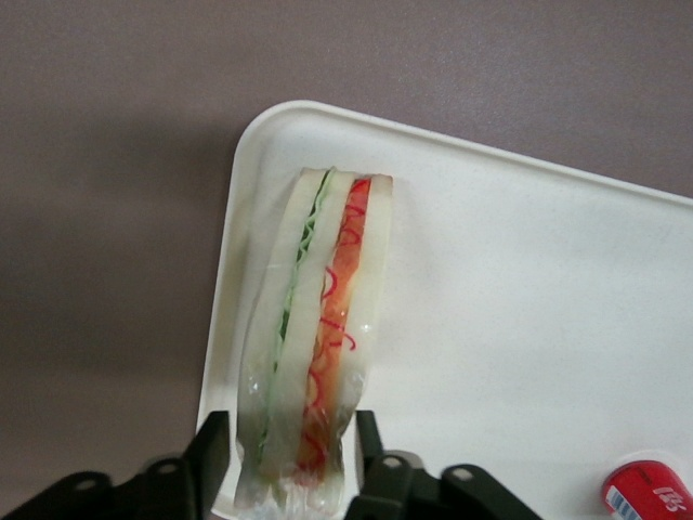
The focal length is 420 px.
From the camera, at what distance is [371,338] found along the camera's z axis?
158 mm

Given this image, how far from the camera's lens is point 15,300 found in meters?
0.238

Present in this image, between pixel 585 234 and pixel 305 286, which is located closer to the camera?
pixel 305 286

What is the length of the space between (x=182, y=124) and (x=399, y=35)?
115mm

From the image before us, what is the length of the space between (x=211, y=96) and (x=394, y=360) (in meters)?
0.174

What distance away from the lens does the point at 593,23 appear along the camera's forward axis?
19.9cm

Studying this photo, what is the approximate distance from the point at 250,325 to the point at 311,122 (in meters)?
0.106

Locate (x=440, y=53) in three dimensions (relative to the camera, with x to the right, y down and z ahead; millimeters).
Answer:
(44, -102, 202)

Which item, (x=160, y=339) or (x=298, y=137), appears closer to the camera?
(x=298, y=137)

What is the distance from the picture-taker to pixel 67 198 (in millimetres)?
220

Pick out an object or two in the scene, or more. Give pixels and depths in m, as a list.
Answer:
- beige tray (519, 282): 0.236 m
- sandwich (314, 313): 0.156 m

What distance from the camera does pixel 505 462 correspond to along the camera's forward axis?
0.273m

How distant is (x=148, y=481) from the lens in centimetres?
10.5

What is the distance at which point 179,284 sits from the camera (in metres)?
0.236

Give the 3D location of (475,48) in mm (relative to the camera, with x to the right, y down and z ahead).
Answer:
(61, -105, 201)

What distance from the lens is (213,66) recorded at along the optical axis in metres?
0.202

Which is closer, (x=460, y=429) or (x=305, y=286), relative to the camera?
(x=305, y=286)

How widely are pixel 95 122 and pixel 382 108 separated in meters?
0.144
